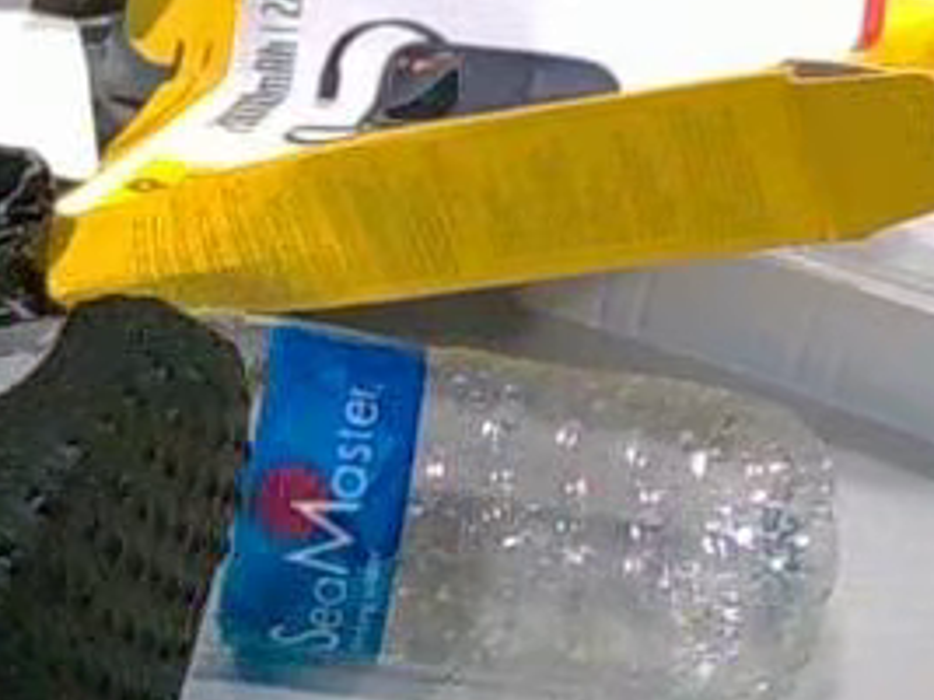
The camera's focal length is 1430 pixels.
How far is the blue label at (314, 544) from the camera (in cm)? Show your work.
Actual size ≈ 4.7 cm
Endpoints: (293, 661), (353, 337)
Size in pixels = √((353 − 293)² + (661 − 337)²) = 330 px
Depth = focal length × actual size ÷ size in pixels = 1430 × 4.7 ÷ 330 = 20.4 cm
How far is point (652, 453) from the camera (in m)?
0.22
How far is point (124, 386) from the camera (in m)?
0.08
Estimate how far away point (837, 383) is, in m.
0.32
